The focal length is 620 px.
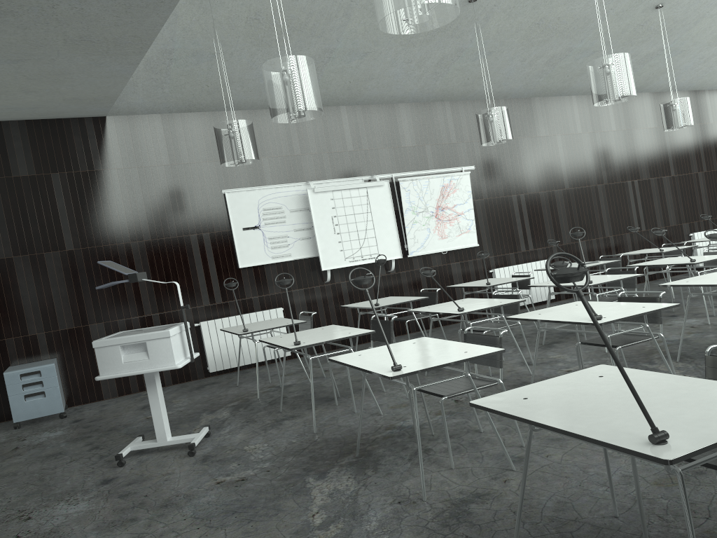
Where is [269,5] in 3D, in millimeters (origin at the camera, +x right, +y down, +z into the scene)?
(-890, -2649, 6239)

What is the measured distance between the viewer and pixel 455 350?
3487mm

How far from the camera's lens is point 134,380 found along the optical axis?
728 centimetres

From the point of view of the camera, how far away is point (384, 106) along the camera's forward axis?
879 cm

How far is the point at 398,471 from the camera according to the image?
360 cm

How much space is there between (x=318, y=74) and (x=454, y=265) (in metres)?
3.35

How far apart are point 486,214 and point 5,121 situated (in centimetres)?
640

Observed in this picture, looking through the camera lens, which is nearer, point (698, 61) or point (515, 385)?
point (515, 385)

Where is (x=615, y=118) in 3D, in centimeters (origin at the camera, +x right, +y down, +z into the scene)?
(436, -256, 1055)

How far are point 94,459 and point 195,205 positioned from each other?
362 cm

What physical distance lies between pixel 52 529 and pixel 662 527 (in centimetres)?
315

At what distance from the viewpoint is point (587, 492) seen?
9.73ft

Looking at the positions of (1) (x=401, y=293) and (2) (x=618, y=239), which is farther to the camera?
(2) (x=618, y=239)

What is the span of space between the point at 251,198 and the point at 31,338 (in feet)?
9.75

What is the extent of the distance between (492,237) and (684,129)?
15.5 feet

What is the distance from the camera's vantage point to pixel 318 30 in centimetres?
683

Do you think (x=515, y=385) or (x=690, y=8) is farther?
(x=690, y=8)

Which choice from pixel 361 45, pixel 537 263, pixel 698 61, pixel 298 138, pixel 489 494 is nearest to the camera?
pixel 489 494

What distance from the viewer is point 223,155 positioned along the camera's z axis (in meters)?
5.65

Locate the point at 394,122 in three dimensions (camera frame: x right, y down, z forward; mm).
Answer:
(513, -2087, 8836)

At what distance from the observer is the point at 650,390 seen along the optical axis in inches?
86.4

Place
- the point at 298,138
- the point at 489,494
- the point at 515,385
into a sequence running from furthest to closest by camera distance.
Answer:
the point at 298,138
the point at 515,385
the point at 489,494

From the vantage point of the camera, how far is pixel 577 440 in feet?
12.0
